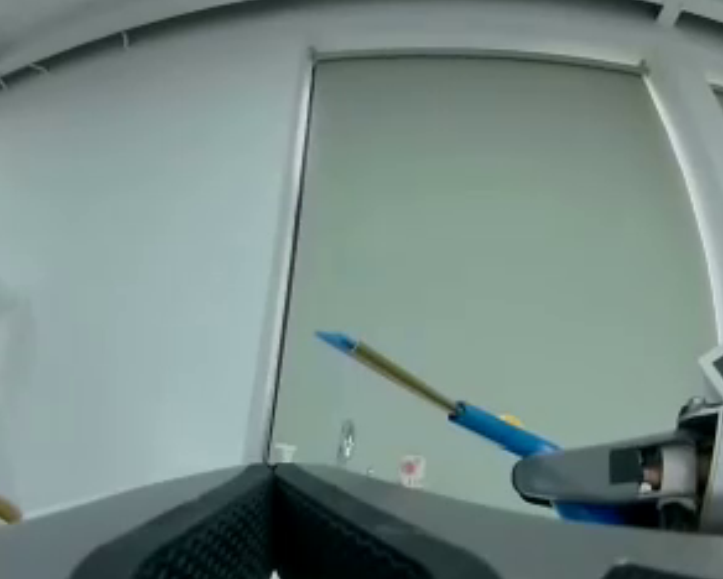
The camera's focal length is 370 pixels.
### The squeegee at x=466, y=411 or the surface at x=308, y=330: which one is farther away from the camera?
the surface at x=308, y=330

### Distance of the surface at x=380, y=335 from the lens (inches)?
46.3 inches

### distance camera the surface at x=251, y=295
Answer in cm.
106.3 centimeters

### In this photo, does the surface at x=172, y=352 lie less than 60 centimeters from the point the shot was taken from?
no

